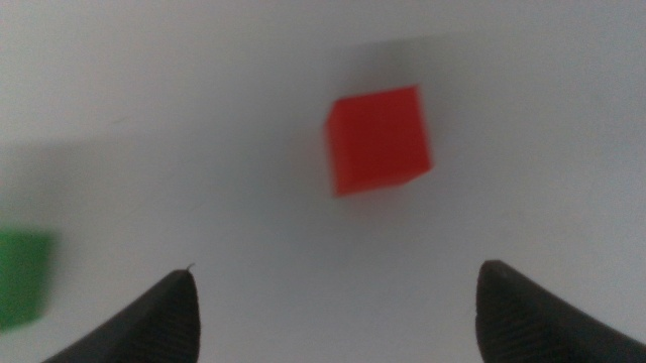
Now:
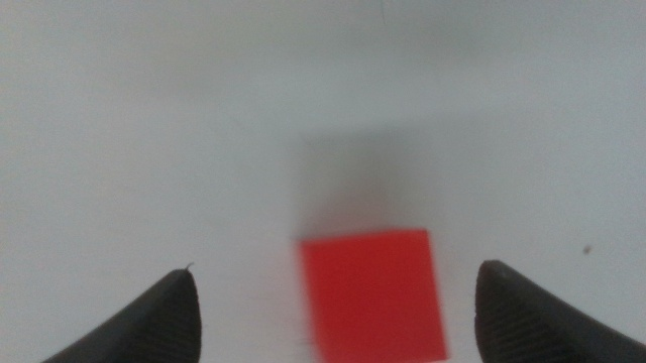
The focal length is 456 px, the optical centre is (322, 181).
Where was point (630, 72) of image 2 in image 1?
out of view
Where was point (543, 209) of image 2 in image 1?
hidden
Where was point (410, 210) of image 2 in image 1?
hidden
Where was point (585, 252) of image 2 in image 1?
out of view
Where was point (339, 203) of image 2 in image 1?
hidden
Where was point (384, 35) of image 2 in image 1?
[510, 221]
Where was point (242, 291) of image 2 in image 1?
out of view
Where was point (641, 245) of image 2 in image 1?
out of view
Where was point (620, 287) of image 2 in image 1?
out of view
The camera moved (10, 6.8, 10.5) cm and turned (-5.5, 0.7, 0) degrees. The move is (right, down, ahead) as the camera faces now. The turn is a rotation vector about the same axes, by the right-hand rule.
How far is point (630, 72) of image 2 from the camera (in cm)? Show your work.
Match in image 1: out of view, so can't triangulate
Estimated depth ≈ 23.8 cm
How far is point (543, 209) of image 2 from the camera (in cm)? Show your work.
Match in image 1: hidden, so can't triangulate
Estimated depth ≈ 22.8 cm
